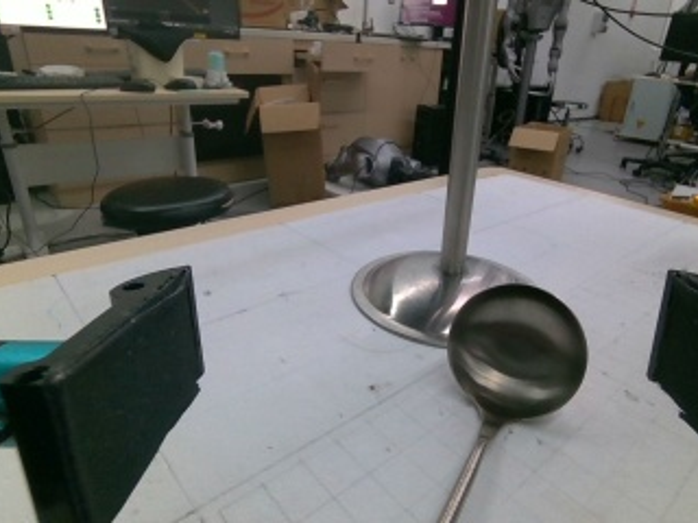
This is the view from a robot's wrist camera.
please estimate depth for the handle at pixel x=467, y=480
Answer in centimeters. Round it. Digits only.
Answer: 20
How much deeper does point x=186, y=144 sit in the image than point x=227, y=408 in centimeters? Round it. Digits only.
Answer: 172
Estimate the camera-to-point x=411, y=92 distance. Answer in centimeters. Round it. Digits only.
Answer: 325
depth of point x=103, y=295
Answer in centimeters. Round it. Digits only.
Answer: 34
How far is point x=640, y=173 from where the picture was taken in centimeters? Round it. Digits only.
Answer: 320
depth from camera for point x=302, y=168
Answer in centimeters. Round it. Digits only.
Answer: 242
